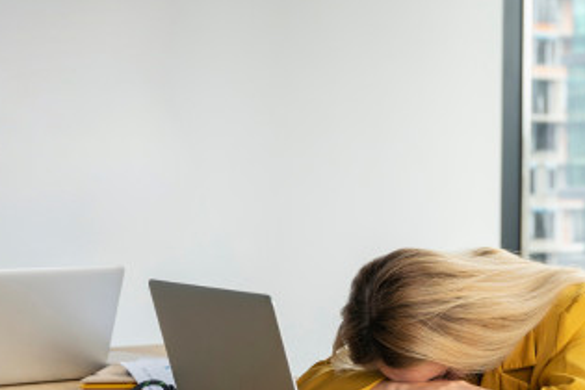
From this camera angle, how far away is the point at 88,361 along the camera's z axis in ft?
8.30

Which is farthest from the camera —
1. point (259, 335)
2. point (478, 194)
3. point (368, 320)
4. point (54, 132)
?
point (478, 194)

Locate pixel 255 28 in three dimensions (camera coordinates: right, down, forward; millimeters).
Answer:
(-140, -630, 4137)

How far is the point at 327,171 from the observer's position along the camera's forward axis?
4.26 metres

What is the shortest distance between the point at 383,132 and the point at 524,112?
0.63m

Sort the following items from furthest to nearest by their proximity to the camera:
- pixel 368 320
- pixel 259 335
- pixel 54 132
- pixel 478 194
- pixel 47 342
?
1. pixel 478 194
2. pixel 54 132
3. pixel 47 342
4. pixel 368 320
5. pixel 259 335

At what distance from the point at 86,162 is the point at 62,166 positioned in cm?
8

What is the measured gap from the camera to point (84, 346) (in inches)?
98.6

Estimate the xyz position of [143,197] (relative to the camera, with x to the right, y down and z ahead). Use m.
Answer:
(-0.53, 0.01, 3.94)

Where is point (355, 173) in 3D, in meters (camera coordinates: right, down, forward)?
(0.25, -0.08, 4.31)

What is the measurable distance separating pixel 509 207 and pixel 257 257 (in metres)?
1.13

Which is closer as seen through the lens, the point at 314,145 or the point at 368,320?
the point at 368,320

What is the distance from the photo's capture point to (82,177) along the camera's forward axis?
3837 millimetres

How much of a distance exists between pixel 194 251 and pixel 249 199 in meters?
0.29

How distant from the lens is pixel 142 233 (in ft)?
12.9

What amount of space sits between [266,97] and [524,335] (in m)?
2.45

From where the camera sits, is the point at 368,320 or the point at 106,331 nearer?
the point at 368,320

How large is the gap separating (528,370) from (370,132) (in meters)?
2.46

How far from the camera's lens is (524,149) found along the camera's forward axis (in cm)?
450

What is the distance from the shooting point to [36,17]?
3.77m

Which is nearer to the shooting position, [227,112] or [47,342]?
[47,342]

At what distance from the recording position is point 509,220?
4.53 metres

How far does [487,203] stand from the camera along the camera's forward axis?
4.51 meters
